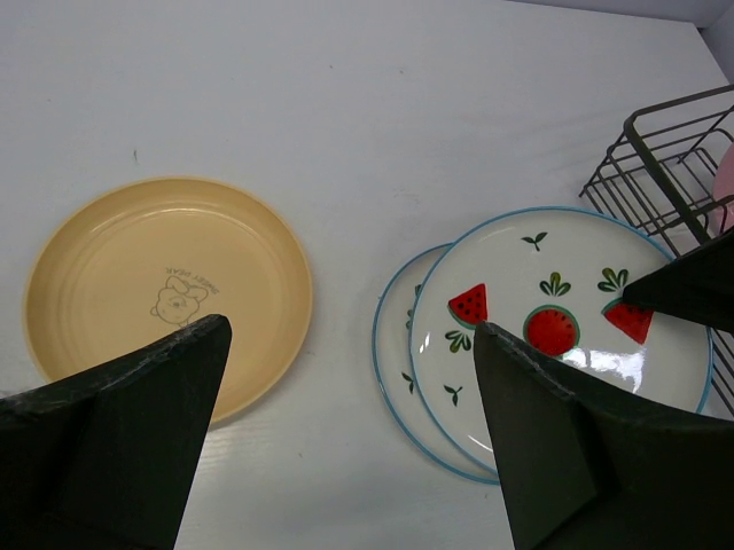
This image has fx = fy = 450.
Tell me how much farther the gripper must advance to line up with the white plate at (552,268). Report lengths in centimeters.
13.8 cm
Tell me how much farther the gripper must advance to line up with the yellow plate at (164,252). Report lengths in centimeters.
15.8 cm
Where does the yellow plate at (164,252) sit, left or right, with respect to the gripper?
left
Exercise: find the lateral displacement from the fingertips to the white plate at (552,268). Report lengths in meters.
right 0.143 m
